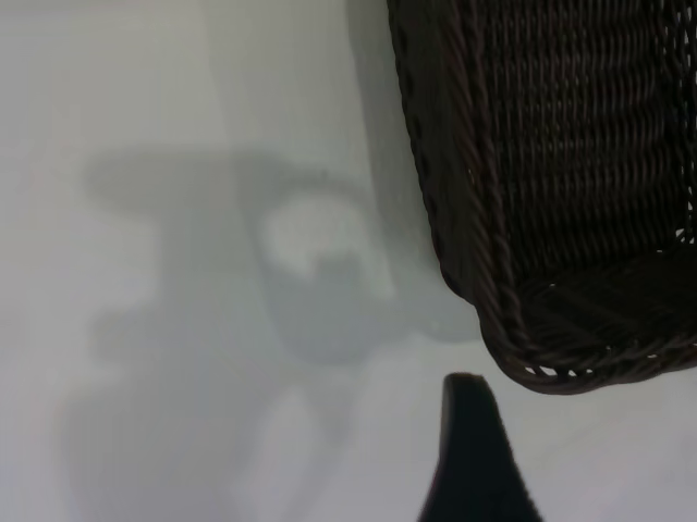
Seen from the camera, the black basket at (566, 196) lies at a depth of 358 millimeters.
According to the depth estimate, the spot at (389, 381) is 363 millimeters from the camera.
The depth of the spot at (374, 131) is 352 millimeters.
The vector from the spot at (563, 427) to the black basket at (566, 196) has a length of 133 millimeters.
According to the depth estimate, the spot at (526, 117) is 351 millimeters from the camera.
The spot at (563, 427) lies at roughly 385 millimeters from the camera.
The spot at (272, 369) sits 351 millimeters from the camera.
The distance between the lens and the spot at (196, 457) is 347 millimeters.
